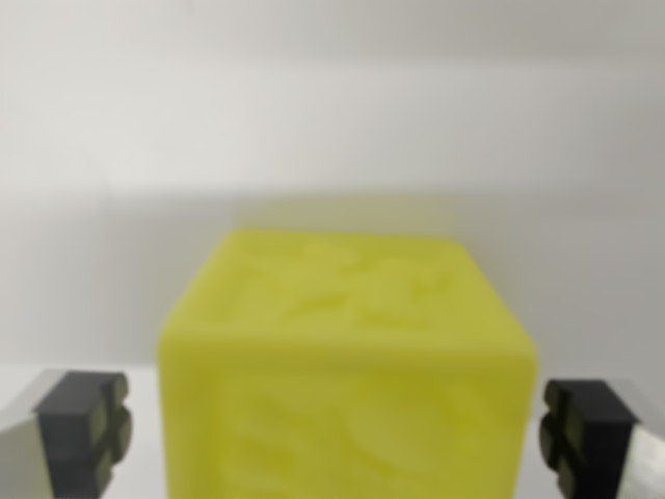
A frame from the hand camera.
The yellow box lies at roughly 79mm from the camera.
